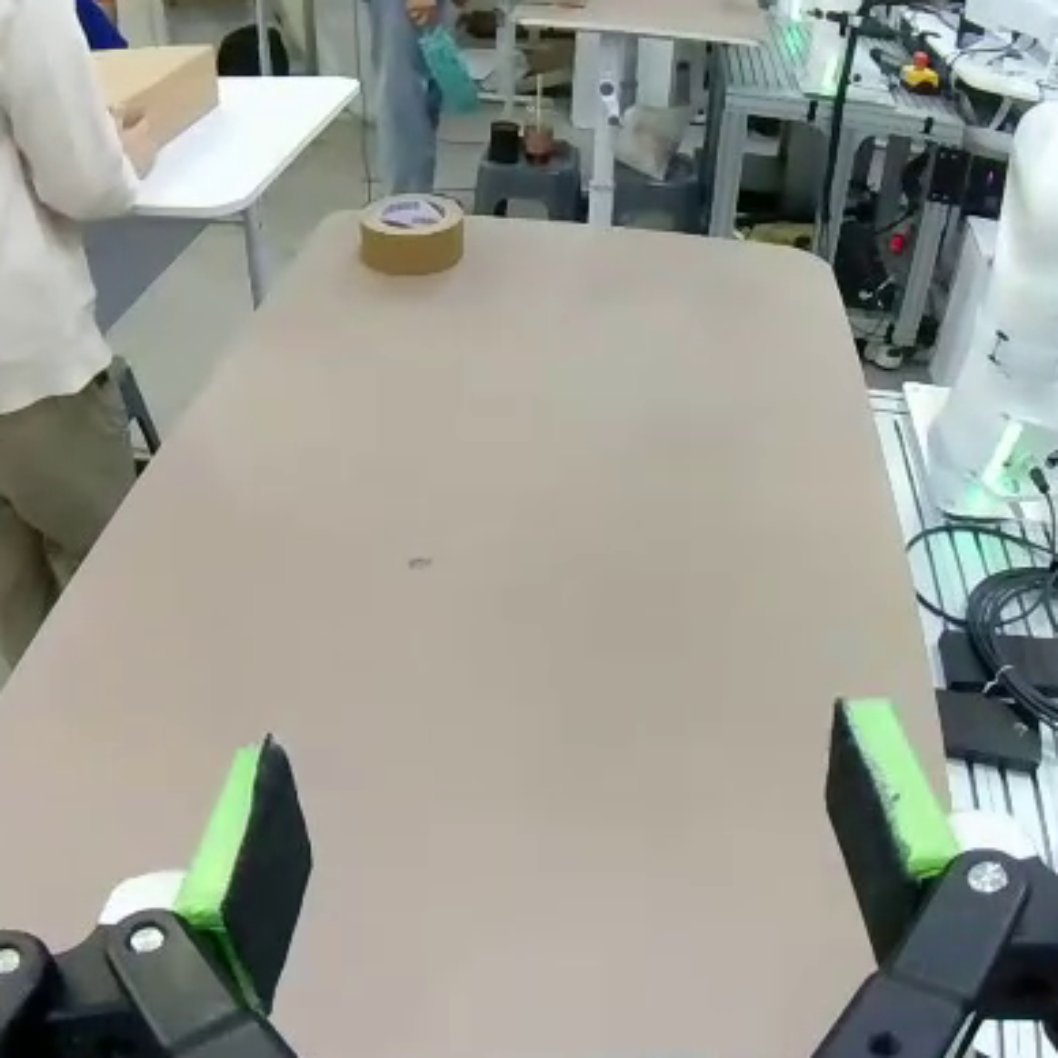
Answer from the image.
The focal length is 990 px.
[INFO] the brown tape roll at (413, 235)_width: 11 cm
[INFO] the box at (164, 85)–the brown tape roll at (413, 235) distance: 63 cm
